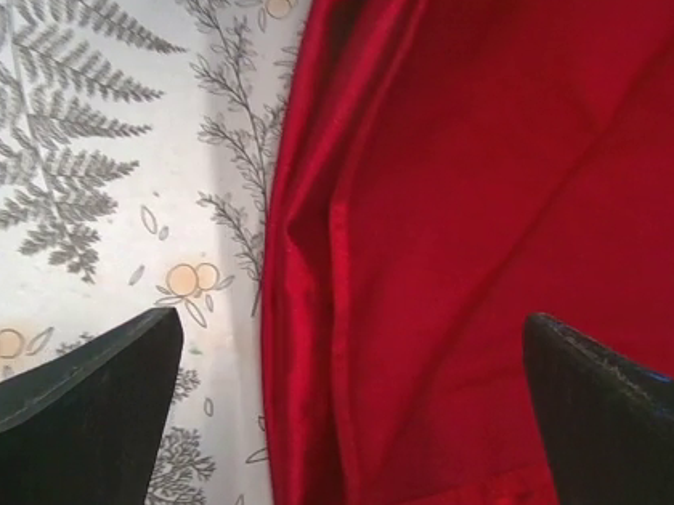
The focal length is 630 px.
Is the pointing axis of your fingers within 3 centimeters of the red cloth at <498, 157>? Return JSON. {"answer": false}
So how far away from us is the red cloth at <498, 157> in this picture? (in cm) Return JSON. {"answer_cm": 25.1}
